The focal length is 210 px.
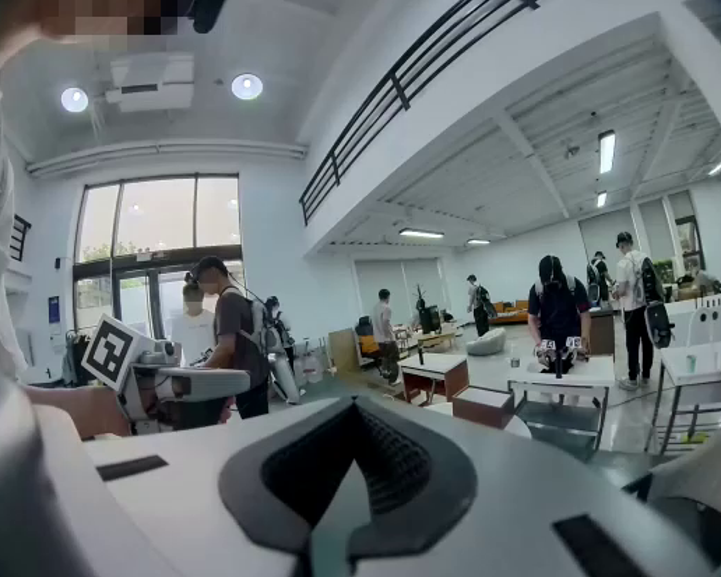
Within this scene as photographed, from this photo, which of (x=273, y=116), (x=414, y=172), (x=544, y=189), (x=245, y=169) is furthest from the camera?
(x=245, y=169)

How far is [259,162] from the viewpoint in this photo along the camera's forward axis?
13.713ft

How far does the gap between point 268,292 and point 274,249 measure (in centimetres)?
92.0

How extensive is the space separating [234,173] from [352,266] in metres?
3.565

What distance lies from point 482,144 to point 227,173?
4943 millimetres

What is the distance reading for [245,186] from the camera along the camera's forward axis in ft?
13.136

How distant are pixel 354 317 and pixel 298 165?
12.991ft

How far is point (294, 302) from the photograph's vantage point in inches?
165.69

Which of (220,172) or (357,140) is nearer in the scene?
(357,140)

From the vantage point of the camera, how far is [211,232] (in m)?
3.752

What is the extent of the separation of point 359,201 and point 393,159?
2.296 ft

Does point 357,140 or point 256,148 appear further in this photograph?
point 256,148

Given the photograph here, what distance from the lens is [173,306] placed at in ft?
10.901

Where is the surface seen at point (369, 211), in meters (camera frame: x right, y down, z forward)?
(0.136, -1.153, 3.059)

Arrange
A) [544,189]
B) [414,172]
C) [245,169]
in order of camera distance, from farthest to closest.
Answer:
[245,169] → [544,189] → [414,172]

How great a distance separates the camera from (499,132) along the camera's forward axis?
1.705m

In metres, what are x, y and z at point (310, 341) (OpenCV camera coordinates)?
(-0.953, 1.018, 3.905)

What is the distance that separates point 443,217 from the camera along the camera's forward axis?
405.1 centimetres

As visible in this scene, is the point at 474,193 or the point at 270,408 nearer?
the point at 270,408

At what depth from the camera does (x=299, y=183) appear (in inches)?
182.25

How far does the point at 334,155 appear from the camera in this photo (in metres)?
3.117

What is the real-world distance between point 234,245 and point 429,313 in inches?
202.13

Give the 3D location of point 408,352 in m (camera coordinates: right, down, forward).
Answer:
(1.223, 1.625, 5.123)
